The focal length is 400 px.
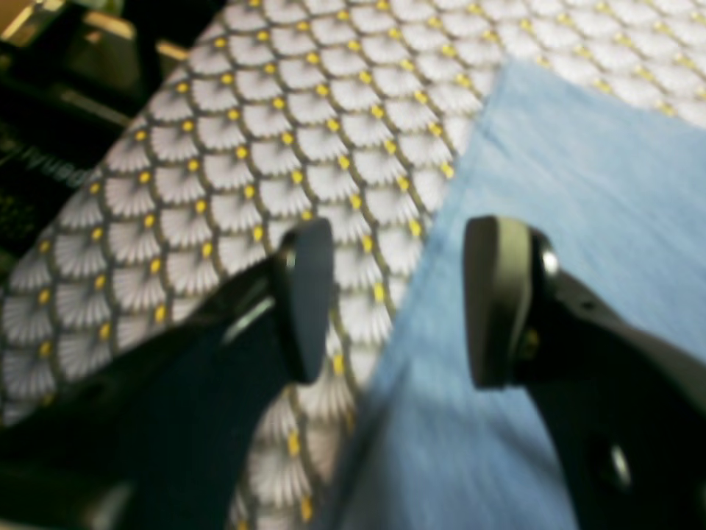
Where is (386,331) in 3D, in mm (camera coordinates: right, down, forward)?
(18, 34, 203)

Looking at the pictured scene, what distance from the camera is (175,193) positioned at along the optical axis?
250 millimetres

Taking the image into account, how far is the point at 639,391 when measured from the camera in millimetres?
59

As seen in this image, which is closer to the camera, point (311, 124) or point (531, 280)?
point (531, 280)

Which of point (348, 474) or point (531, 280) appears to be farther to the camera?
point (348, 474)

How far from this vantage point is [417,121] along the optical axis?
0.245m

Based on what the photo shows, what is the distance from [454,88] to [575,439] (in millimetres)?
230

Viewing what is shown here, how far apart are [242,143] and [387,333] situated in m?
0.149

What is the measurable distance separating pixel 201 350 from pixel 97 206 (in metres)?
0.222

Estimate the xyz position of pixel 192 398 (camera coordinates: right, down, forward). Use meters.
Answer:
(-0.027, 0.023, 0.071)

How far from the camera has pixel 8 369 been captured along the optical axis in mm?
227

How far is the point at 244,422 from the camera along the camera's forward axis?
0.285 ft

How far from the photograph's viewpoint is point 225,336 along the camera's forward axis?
7.9 centimetres

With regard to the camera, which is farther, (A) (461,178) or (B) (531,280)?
(A) (461,178)

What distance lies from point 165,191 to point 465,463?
223mm

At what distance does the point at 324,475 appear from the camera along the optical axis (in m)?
0.186

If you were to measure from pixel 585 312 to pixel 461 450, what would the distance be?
0.131 metres

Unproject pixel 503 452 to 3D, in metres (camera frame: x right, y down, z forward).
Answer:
(0.070, 0.087, 0.176)

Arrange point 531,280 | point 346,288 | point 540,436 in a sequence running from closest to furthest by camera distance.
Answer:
point 531,280 < point 540,436 < point 346,288

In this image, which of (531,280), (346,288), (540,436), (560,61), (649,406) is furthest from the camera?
(560,61)

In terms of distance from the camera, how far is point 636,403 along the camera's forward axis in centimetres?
5.9

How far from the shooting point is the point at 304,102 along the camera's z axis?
262 millimetres

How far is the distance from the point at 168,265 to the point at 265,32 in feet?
0.577
